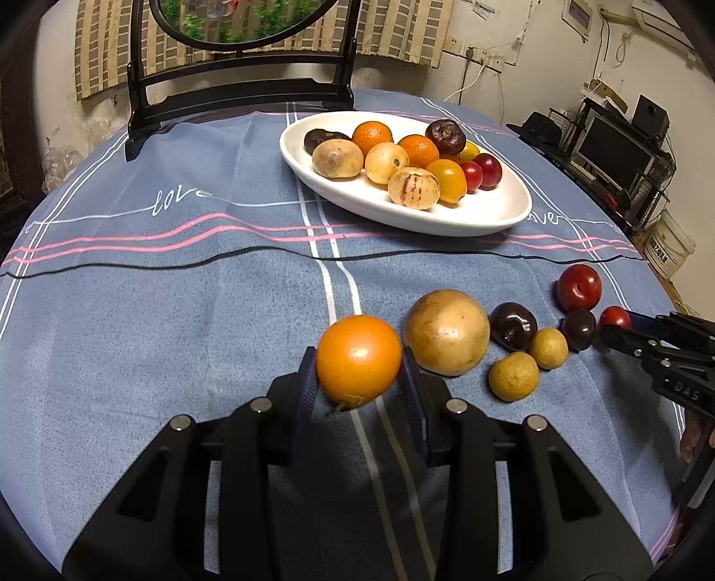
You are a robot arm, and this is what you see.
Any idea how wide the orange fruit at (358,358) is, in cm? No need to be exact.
Roughly 4 centimeters.

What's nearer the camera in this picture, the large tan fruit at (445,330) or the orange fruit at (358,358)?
The orange fruit.

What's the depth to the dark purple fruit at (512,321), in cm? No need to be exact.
Roughly 14 centimeters.

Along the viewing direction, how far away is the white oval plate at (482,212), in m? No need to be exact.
Roughly 0.23 meters.

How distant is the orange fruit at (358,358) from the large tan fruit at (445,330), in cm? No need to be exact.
Roughly 5 centimeters.

